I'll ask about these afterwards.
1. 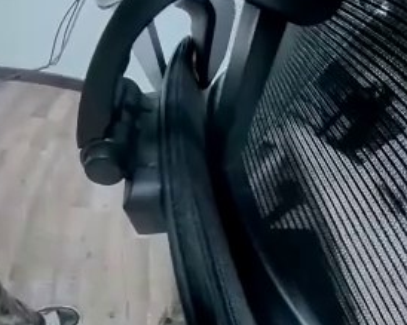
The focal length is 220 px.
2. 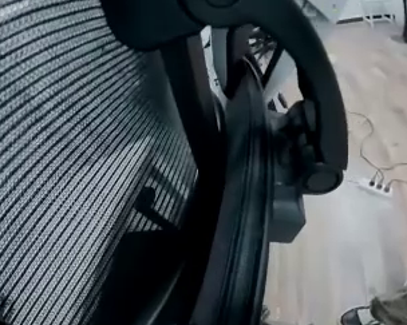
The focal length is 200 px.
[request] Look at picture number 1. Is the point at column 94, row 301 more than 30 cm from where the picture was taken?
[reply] yep
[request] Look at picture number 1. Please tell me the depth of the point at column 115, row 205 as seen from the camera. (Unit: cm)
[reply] around 106.4 cm
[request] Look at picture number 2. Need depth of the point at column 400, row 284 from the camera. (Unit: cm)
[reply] around 49.3 cm
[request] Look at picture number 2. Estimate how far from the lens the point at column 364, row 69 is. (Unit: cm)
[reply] around 166.1 cm
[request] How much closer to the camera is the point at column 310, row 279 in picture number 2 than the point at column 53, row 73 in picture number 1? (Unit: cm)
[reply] 74.4 cm
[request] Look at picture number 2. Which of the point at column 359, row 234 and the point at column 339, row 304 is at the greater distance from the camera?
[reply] the point at column 359, row 234
